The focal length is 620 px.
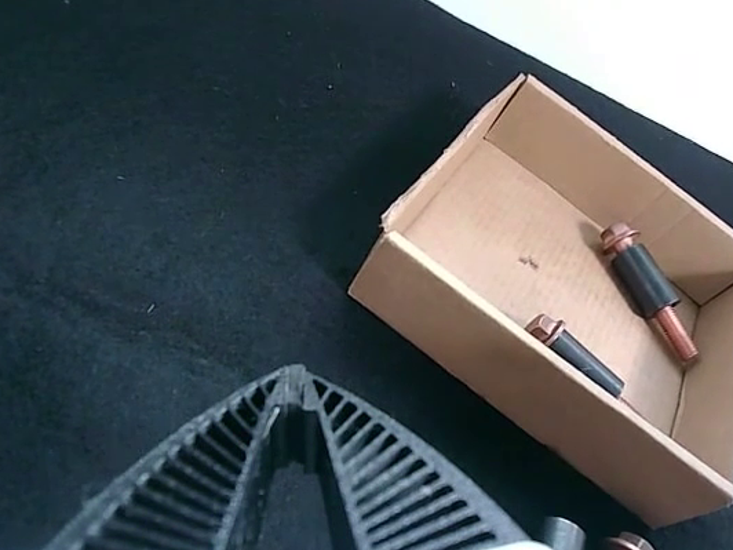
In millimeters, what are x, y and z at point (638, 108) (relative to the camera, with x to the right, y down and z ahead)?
(214, -131, 497)

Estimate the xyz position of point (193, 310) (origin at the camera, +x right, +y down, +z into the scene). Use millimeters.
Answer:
(-62, 13, 222)

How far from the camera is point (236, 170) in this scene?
0.271 metres

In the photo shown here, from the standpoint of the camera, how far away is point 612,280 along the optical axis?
329 millimetres

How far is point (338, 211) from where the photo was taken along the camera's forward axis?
27.7 centimetres

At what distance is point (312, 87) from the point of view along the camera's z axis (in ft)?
1.069

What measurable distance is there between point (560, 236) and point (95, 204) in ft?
0.752

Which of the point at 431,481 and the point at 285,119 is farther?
the point at 285,119

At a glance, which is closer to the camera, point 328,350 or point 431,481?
point 431,481

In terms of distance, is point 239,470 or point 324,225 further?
point 324,225

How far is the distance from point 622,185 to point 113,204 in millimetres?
260

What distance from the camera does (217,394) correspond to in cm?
20.6

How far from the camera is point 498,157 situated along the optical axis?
35.9 centimetres

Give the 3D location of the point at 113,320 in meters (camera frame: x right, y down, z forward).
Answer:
(-0.085, 0.015, 0.209)

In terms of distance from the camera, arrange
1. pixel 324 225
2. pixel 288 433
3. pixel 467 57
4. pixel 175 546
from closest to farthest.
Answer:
pixel 175 546, pixel 288 433, pixel 324 225, pixel 467 57

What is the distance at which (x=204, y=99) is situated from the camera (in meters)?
0.292

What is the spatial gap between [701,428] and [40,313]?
10.16 inches

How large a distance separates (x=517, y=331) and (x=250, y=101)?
0.565 ft

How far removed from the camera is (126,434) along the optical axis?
0.188 m

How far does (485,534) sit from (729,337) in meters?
0.267

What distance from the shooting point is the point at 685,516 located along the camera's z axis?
229 millimetres

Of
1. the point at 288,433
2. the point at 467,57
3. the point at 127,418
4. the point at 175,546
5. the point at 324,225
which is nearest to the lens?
the point at 175,546

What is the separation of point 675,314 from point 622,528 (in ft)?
0.417
